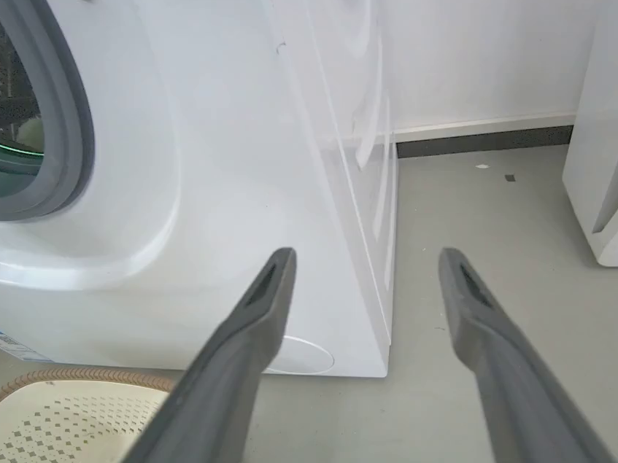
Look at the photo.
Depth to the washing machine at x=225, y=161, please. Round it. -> Around 23 cm
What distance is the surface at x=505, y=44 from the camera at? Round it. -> Around 58 cm
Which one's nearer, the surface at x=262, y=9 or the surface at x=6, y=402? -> The surface at x=262, y=9
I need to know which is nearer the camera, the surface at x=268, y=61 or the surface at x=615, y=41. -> The surface at x=268, y=61
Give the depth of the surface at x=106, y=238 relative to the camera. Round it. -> Around 35 cm
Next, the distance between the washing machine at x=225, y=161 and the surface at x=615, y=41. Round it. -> Around 46 cm
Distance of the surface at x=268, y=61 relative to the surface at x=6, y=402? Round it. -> Around 49 cm
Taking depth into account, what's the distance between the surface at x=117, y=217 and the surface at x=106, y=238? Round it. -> Around 4 cm
